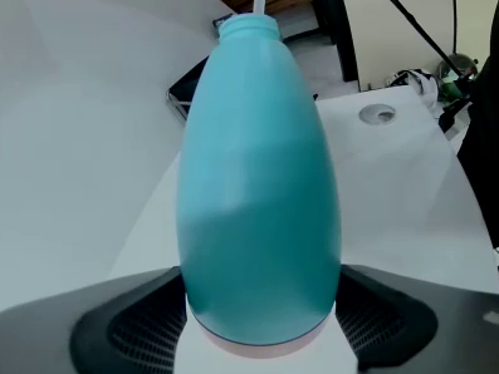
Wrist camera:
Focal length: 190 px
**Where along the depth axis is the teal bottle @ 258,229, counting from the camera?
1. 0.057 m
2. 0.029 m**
1.

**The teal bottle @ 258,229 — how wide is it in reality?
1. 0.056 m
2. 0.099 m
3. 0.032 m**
1.

